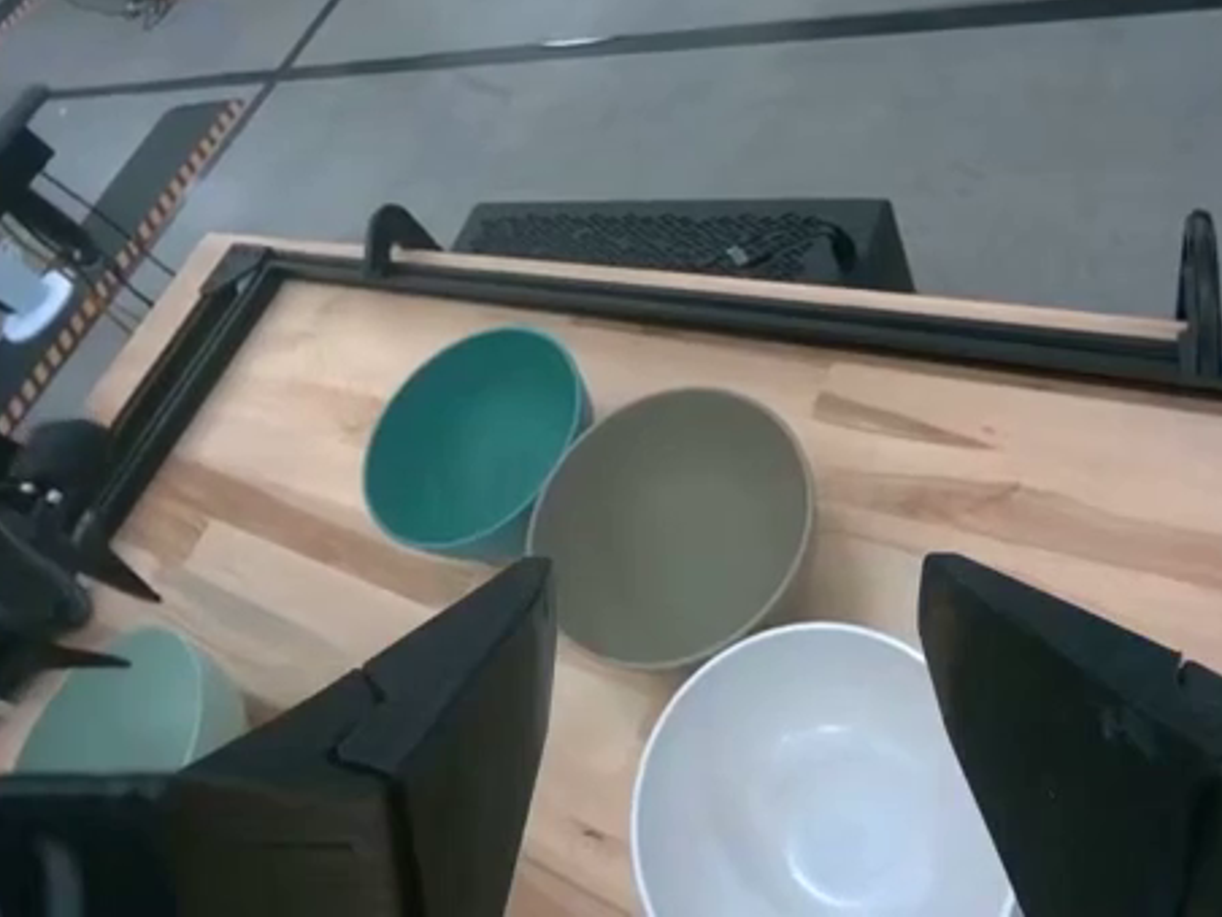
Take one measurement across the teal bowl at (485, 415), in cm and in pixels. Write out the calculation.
Actual size: about 14.7 cm
Edge pixels: (421, 547), (528, 332)
Apparent size = sqrt((528 - 421)^2 + (547 - 332)^2) = 240 px
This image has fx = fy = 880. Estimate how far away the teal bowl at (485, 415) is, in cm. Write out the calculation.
Distance from the camera = focal length * actual size / apparent size = 880 * 14.7 / 240 = 53.9 cm
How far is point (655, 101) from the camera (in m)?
2.20
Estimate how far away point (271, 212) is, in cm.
270.6
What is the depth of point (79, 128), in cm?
371.7
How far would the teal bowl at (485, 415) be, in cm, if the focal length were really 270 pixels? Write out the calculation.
Distance from the camera = focal length * actual size / apparent size = 270 * 14.7 / 240 = 16.5 cm
